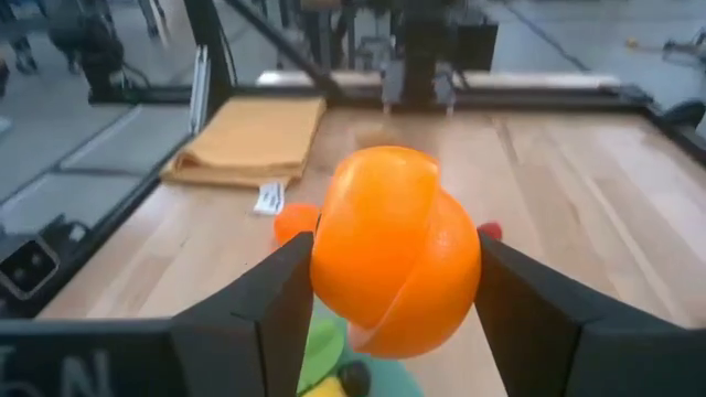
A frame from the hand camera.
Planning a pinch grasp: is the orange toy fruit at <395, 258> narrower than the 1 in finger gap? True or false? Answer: False.
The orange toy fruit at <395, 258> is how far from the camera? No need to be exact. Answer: About 3 in.
